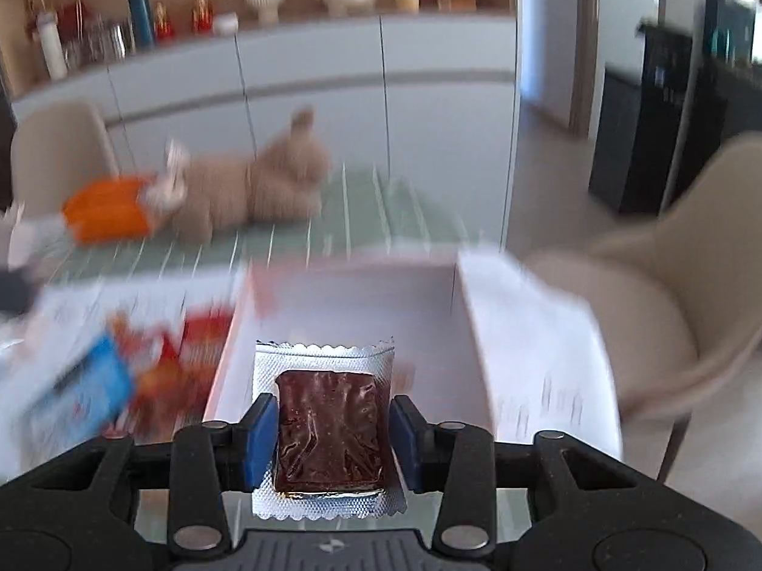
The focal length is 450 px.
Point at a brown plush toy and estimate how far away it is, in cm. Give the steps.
Position in the image: (253, 187)
Edge pixels: (165, 224), (328, 154)
Size in pixels = sqrt((328 - 165)^2 + (224 - 154)^2) = 177 px
Real size: about 23.2 cm
Depth = focal length * real size / size in pixels = 450 * 23.2 / 177 = 59.0 cm
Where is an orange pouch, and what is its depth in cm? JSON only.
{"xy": [107, 208], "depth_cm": 59.1}
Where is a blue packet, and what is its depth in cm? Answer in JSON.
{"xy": [83, 387], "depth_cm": 36.1}
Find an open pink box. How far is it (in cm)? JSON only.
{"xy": [356, 296], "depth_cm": 43.0}
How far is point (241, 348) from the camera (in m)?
0.390
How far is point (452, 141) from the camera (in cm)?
134.2
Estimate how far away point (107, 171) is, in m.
1.245
